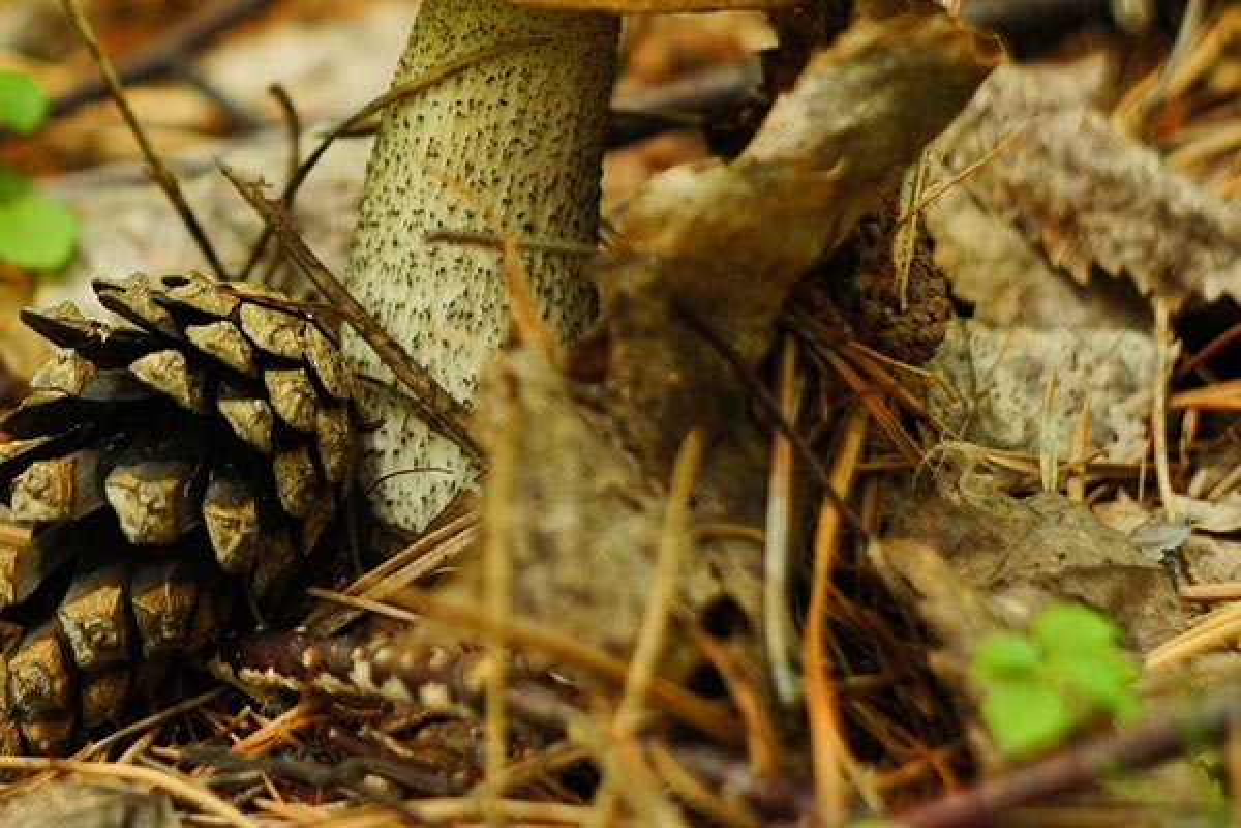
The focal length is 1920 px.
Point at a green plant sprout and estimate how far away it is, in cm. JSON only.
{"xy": [1053, 679], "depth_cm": 17.4}
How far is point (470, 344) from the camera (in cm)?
24.4
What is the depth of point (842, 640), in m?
0.209
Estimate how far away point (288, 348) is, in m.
0.229
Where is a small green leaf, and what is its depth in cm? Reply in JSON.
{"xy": [1026, 717], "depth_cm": 16.9}
